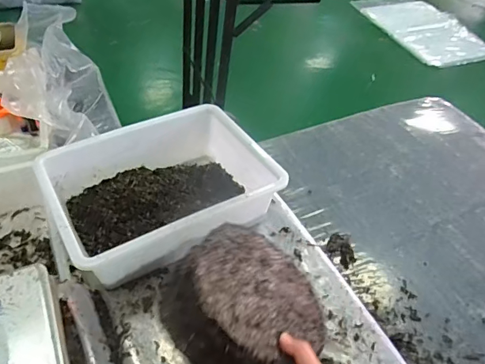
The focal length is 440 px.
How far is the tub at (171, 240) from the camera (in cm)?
78.0
